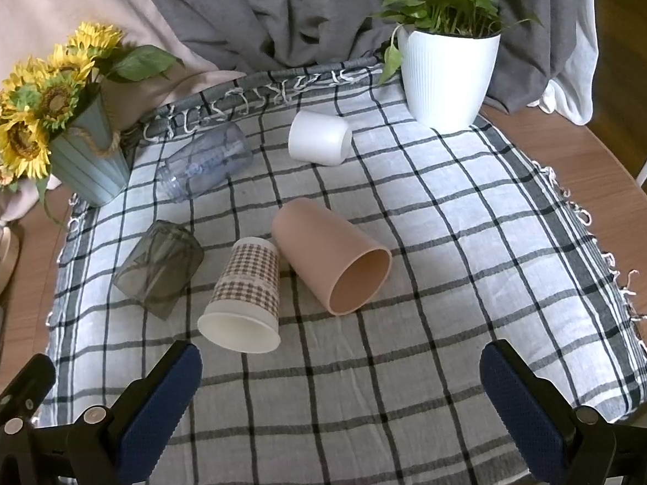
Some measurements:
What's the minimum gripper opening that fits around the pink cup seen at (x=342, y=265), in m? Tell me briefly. It's about 0.067 metres across.
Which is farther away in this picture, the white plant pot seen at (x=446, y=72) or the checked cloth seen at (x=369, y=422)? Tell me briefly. It's the white plant pot.
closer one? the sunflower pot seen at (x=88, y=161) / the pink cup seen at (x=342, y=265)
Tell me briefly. The pink cup is in front.
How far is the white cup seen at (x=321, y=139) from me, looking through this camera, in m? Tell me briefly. Maybe 0.395 metres.
